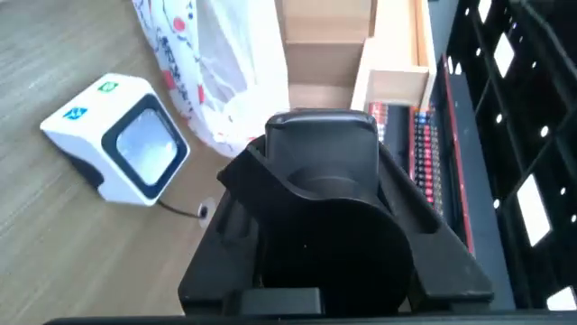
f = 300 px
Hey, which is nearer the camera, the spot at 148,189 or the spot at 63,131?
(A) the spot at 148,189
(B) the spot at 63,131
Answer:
(B)
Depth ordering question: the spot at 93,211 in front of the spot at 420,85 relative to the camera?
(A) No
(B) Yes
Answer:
(B)
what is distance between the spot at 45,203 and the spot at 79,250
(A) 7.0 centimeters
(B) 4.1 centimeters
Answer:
(A)
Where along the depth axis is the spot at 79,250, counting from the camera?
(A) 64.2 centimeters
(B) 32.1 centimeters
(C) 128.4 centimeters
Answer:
(B)
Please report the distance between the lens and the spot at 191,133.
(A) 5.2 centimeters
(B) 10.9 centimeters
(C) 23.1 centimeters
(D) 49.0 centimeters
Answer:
(D)
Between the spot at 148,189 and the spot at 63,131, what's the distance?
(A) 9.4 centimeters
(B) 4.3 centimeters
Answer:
(A)
